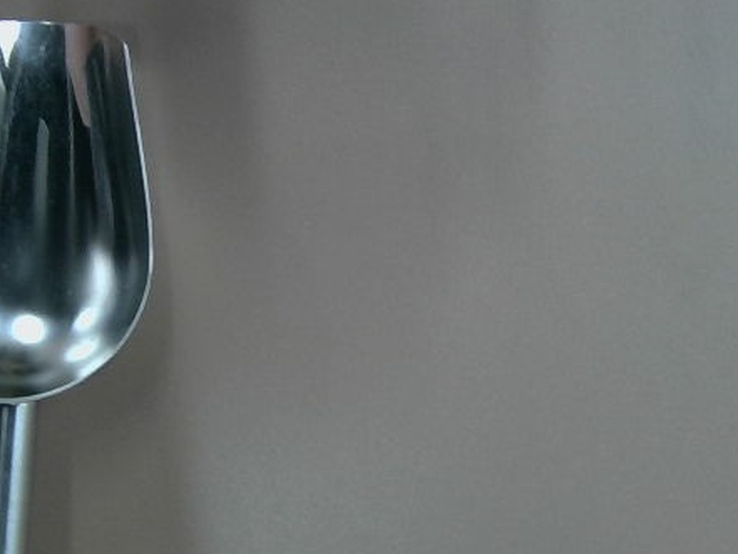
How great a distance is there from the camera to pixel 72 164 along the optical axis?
0.271 meters

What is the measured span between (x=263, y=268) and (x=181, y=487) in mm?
95

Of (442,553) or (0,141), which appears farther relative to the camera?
(442,553)

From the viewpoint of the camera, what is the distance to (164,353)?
30.7cm

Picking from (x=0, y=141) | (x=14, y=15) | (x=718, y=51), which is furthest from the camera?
(x=718, y=51)

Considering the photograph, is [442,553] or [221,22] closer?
[221,22]

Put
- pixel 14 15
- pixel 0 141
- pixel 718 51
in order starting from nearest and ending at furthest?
pixel 0 141
pixel 14 15
pixel 718 51

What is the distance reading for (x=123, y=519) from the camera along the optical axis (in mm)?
309

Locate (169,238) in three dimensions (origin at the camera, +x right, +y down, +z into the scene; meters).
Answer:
(-0.080, -0.015, 0.305)

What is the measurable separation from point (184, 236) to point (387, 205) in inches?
3.24

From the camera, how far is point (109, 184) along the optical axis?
0.277 m

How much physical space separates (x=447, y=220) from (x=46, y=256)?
15.5 cm

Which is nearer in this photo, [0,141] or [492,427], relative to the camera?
[0,141]

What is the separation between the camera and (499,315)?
32.0 centimetres

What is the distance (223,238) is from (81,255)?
59 mm

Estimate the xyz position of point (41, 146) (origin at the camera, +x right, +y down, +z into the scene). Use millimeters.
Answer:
(-117, -47, 268)

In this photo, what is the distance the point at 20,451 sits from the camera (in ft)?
0.930

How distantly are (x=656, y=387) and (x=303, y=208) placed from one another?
16.2 centimetres

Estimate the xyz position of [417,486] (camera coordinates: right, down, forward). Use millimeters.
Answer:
(20, 86, 321)

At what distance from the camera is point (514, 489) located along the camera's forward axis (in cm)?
32.5

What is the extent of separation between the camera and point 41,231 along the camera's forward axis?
0.265m

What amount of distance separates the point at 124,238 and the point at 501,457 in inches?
6.86

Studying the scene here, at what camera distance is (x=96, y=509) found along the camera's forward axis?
30.8 centimetres
